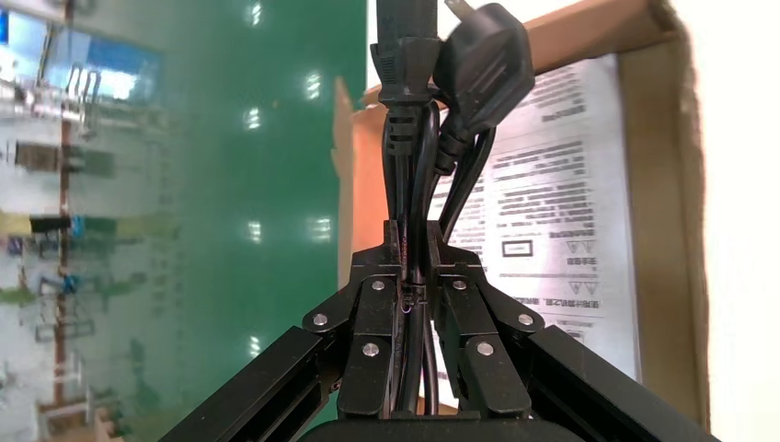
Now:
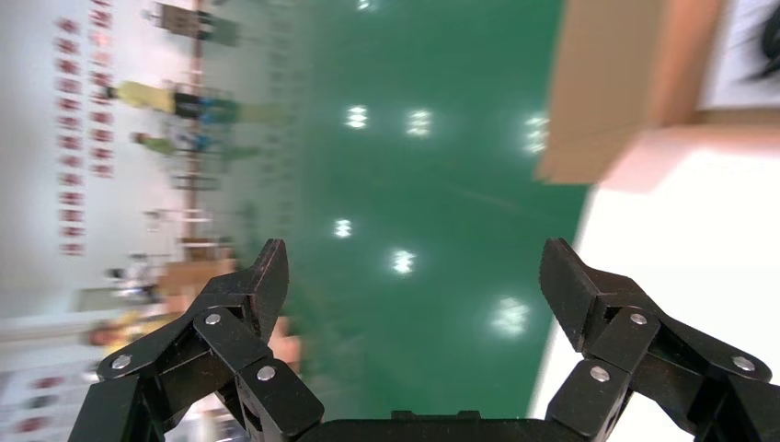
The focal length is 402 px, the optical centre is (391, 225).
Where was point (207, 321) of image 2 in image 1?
on the gripper
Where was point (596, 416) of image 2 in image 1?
on the gripper
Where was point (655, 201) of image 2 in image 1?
out of view
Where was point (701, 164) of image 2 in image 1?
out of view
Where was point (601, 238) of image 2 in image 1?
out of view
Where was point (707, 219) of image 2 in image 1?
out of view
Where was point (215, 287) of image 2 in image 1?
on the gripper
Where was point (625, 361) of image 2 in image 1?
on the gripper
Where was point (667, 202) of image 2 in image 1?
out of view
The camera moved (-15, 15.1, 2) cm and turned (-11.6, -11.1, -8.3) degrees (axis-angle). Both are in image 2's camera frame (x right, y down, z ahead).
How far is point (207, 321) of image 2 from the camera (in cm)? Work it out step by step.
Match in image 1: it moves with the camera, so can't triangulate
Depth by eye ≈ 10.4 cm
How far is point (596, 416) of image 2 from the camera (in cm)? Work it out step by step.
Match in image 1: it moves with the camera, so can't triangulate
Depth by eye ≈ 7.3 cm
